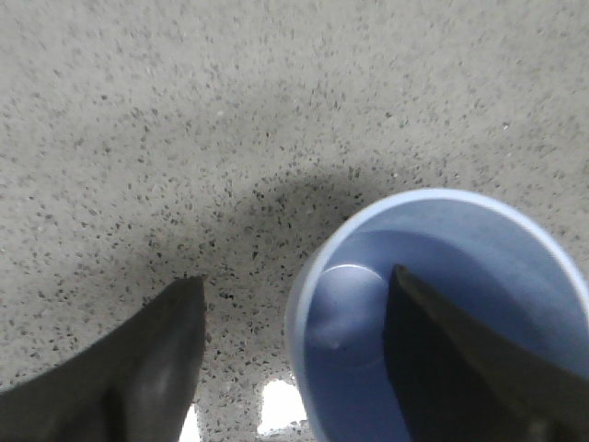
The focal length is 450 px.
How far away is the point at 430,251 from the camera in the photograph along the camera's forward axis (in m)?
0.17

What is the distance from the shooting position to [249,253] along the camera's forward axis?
8.28 inches

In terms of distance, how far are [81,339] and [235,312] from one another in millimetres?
65

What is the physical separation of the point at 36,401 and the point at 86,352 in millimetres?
15

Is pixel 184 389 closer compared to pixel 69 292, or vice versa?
pixel 184 389

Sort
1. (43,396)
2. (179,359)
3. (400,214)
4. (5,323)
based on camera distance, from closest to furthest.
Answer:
(43,396) < (179,359) < (400,214) < (5,323)

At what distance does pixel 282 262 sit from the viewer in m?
0.21

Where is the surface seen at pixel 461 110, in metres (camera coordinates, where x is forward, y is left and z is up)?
(0.238, -0.087, 0.047)

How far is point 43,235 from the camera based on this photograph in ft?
0.66

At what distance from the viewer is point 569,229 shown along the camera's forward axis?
233 millimetres

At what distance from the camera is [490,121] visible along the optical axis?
23.9cm

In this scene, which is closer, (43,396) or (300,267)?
(43,396)

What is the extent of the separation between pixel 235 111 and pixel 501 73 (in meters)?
0.14

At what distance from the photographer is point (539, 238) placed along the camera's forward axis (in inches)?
4.62

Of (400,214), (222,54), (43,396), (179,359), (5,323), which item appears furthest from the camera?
(222,54)

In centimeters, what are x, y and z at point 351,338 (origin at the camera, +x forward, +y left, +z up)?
(20.9, -2.6, -6.4)

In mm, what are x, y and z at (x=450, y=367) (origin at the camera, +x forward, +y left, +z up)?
(83, -28, -30)

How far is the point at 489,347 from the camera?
0.263 ft

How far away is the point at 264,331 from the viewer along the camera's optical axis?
0.20 metres

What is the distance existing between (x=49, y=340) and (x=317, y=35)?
7.50 inches

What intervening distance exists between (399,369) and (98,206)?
0.16 m

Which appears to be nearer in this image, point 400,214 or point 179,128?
point 400,214

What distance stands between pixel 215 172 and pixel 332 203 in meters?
0.06
